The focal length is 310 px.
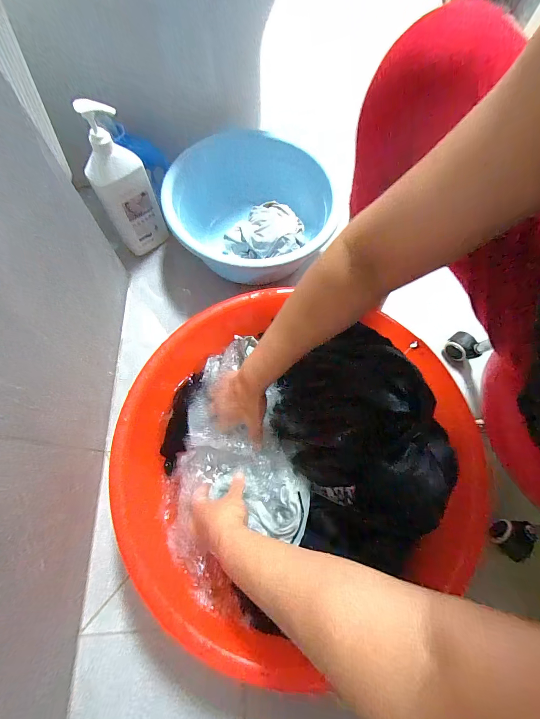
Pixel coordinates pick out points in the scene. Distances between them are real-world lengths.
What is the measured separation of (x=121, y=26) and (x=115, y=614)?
3.349ft

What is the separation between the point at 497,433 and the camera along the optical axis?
0.420m

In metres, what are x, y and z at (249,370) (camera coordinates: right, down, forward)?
(-0.027, 0.014, 0.401)

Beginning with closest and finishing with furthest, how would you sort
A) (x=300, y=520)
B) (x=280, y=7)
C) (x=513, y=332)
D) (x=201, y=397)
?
(x=513, y=332) → (x=300, y=520) → (x=201, y=397) → (x=280, y=7)

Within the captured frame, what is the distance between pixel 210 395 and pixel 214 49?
754 millimetres

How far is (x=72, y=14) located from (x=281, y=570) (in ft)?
2.889

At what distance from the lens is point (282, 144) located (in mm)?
661

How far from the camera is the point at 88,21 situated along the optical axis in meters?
0.532

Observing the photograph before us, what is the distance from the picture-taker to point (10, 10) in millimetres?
496

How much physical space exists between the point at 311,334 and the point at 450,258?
161 millimetres

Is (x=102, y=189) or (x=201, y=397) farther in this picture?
(x=102, y=189)

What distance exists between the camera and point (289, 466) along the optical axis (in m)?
0.465

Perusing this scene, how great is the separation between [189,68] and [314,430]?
852 millimetres

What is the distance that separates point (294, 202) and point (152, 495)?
68.5 centimetres

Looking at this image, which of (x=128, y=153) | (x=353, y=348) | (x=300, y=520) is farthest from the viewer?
(x=128, y=153)

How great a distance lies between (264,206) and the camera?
70.1 cm

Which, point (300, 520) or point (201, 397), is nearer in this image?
point (300, 520)

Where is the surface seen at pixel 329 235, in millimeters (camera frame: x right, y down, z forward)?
(114, -239, 588)

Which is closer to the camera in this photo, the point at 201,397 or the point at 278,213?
the point at 201,397

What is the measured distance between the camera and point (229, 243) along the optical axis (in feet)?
2.184

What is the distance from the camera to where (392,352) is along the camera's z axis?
453 millimetres

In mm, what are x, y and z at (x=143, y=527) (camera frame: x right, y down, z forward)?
(-171, 227, 411)

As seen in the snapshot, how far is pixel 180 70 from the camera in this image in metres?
0.703
